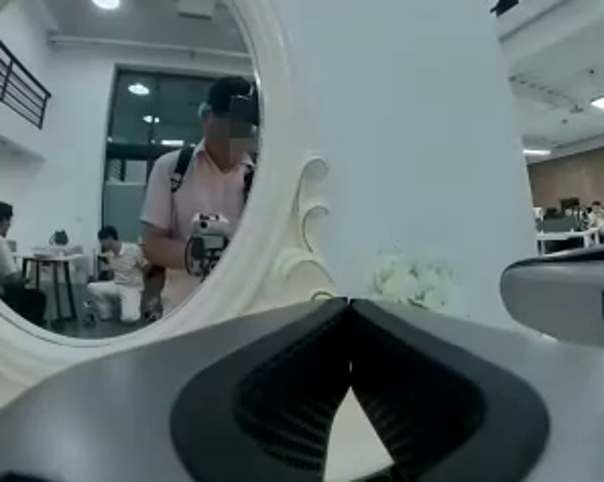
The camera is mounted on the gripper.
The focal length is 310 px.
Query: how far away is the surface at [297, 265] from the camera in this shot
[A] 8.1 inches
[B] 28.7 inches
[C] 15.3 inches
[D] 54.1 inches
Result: C
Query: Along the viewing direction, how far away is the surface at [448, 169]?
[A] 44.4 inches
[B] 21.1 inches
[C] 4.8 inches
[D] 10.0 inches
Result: B
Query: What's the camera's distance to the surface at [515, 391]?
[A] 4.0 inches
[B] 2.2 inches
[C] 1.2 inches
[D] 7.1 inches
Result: B
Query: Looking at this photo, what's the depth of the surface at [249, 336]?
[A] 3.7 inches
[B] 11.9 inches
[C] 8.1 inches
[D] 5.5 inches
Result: A
